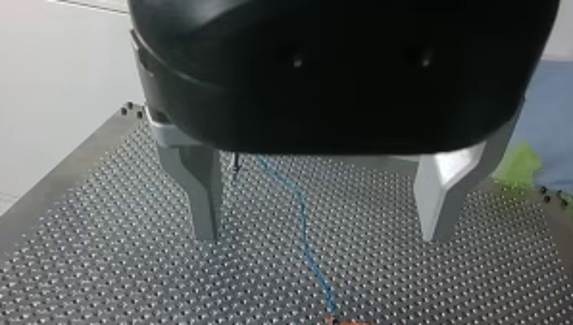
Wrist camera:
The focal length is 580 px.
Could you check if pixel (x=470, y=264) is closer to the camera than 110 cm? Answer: Yep.
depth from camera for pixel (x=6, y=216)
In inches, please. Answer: 30.1 in.
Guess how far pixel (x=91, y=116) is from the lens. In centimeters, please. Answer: 170.6 cm.
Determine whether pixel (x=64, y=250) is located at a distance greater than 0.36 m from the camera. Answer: Yep.
